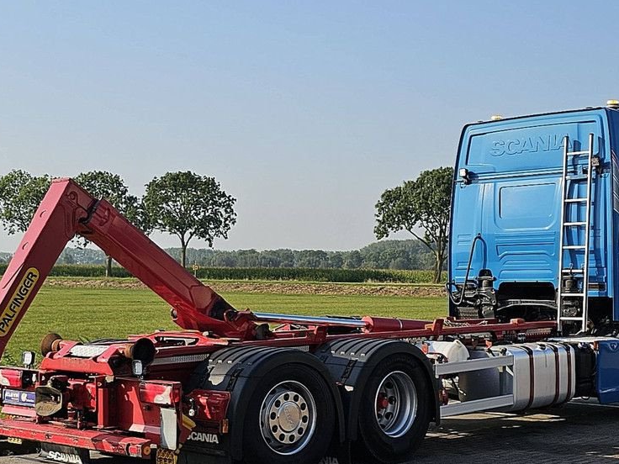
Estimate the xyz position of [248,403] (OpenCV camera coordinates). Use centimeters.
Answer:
(-49, 138, 863)

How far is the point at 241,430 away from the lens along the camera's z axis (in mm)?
8562

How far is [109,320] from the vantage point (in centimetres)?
3702

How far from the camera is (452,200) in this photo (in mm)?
14488

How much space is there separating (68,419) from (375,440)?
2738 mm

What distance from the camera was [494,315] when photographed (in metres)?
14.1

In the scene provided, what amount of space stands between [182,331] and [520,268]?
16.2 feet

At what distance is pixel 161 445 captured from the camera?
27.6 ft

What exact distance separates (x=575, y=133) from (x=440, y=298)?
53.3 metres

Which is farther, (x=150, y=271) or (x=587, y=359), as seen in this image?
(x=587, y=359)

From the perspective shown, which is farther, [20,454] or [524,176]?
[524,176]

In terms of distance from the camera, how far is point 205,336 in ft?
34.0

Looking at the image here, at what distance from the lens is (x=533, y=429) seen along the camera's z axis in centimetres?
1250

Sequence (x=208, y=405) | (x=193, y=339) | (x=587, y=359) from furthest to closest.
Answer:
(x=587, y=359) → (x=193, y=339) → (x=208, y=405)

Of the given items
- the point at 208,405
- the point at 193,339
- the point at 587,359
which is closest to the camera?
the point at 208,405

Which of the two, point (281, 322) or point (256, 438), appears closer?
point (256, 438)

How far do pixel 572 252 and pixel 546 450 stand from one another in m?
3.29

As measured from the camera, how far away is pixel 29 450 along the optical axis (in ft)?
34.7

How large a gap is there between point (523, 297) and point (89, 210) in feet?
21.5

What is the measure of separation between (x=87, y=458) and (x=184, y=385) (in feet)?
3.59

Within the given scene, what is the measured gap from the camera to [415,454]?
34.5 feet

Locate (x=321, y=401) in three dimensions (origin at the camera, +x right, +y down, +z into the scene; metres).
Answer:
(0.11, 1.47, 9.26)

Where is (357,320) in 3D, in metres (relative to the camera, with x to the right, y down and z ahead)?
(0.51, 0.94, 11.29)
